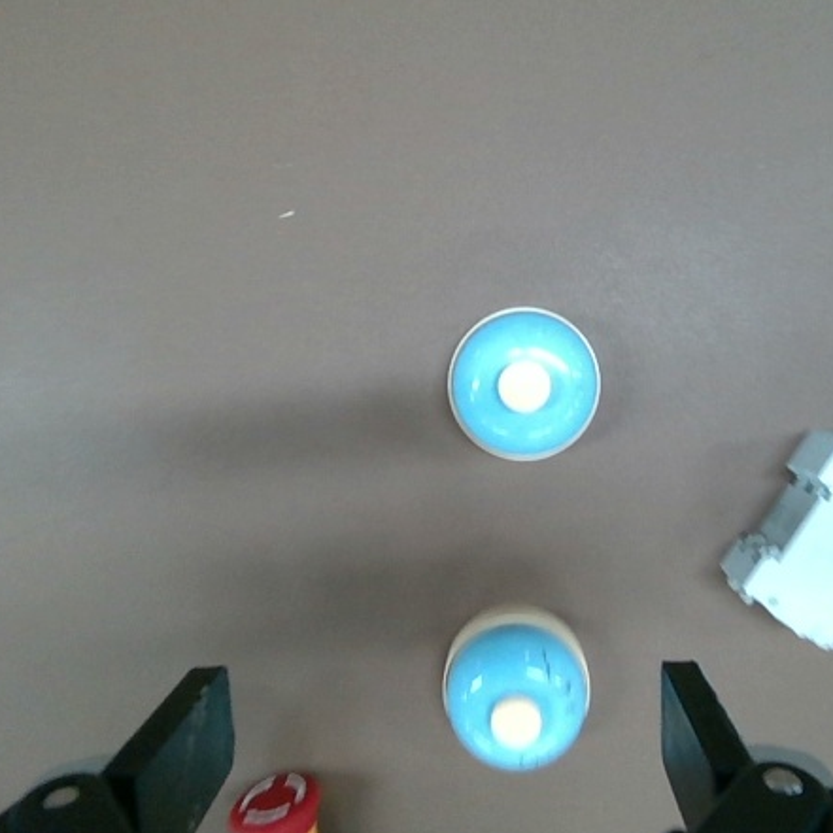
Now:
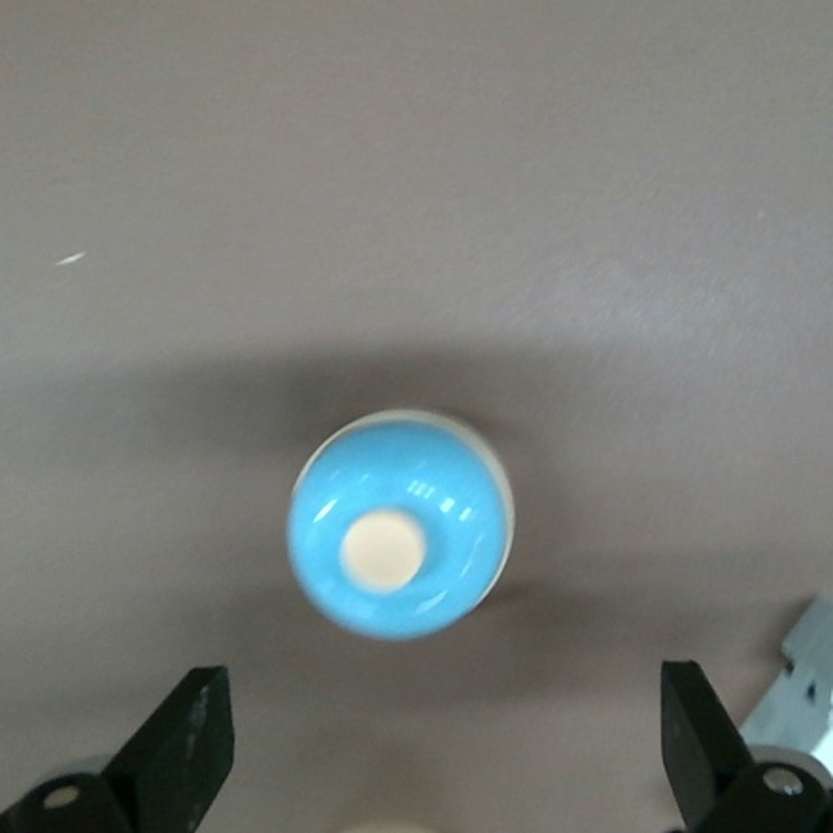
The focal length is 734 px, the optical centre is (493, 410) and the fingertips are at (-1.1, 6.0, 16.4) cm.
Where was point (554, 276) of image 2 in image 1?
[621, 213]
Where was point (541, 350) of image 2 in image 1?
[611, 265]
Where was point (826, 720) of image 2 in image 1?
[817, 495]
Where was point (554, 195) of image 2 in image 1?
[618, 158]
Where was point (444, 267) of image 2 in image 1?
[544, 210]
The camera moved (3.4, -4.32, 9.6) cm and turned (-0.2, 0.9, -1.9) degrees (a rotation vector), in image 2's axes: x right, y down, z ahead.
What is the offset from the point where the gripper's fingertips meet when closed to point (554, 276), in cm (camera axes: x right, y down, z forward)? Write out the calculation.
In image 1: (621, 213)
Lens distortion: small
With the camera's turn undone = (621, 213) rotated by (0.2, -0.9, 1.9) degrees = (616, 215)
Parallax in x = 616 − 554 = 62 px
Pixels from centre = 616 − 493 = 123 px
Depth = (focal length × move right − pixels from centre × move ahead) / parallax = (734 × 3.4 − 123 × 9.6) / 62 = (2495.6 − 1180.8) / 62 = 1314.8 / 62 = 21.2 cm
Right of the camera = (x − centre x) × depth / focal length = (554 − 493) × 21.2 / 734 = 1.8 cm
Down from the camera = (y − centre y) × depth / focal length = (276 − 410) × 21.2 / 734 = -3.9 cm
From the fingertips = (right, down, depth) − fingertips = (1.8, -3.9, 21.2) − (-1.1, 6.0, 16.4) = (2.9, -9.9, 4.8) cm
Between the fingers? no
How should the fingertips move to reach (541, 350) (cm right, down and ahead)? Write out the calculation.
In image 1: (611, 265)
Lens distortion: small
With the camera's turn undone = (611, 265) rotated by (0.2, -0.9, 1.9) degrees = (604, 266)
Parallax in y = 266 − 350 = -84 px
Pixels from centre = 266 − 410 = -144 px
Depth = (focal length × move down − pixels from centre × move ahead) / parallax = (734 × (-4.32) − (-144) × 9.6) / (-84) = (-3170.88 − (-1382.4)) / (-84) = -1788.48 / (-84) = 21.3 cm
Right of the camera = (x − centre x) × depth / focal length = (541 − 493) × 21.3 / 734 = 1.4 cm
Down from the camera = (y − centre y) × depth / focal length = (350 − 410) × 21.3 / 734 = -1.7 cm
From the fingertips = (right, down, depth) − fingertips = (1.4, -1.7, 21.3) − (-1.1, 6.0, 16.4) = (2.5, -7.7, 4.9) cm
Between the fingers? no
